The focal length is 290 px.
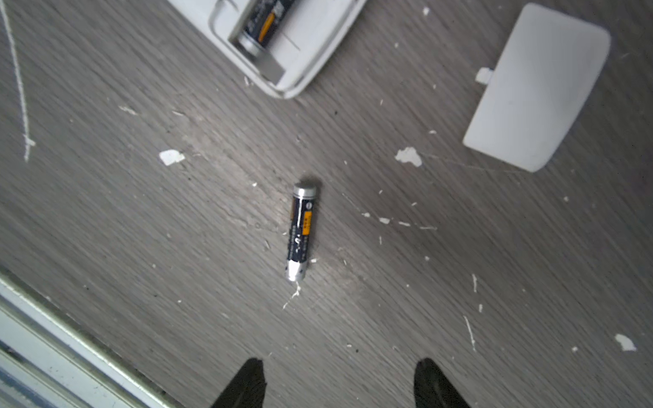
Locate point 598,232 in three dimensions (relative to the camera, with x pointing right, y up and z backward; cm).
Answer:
(11.7, -1.1, -11.6)

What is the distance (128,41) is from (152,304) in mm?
119

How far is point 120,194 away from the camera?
142 mm

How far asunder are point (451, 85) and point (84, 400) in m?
0.265

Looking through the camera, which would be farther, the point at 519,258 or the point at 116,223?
the point at 116,223

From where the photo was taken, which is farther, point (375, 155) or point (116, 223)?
point (116, 223)

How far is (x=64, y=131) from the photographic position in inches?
5.40

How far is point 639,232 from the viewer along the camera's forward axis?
4.46 inches

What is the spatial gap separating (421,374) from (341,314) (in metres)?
0.064

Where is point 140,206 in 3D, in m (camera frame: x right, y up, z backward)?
(-0.088, -0.001, -0.142)

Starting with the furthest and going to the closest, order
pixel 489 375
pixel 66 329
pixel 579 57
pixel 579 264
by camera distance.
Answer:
pixel 66 329 → pixel 489 375 → pixel 579 264 → pixel 579 57

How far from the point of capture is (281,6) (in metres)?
0.097

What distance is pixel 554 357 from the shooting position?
134mm

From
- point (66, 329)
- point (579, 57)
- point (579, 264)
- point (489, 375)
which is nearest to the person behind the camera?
point (579, 57)

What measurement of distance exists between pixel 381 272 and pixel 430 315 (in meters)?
0.033

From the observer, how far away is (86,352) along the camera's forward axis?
17.2cm

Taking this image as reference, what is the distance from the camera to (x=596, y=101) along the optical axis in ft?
0.339

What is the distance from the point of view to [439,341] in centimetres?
14.0

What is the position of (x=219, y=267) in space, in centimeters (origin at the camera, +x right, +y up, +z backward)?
(-5.3, -3.0, -14.6)

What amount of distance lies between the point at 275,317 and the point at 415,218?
0.280 feet

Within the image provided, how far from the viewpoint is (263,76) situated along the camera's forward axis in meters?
0.108

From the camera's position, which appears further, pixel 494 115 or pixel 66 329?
pixel 66 329
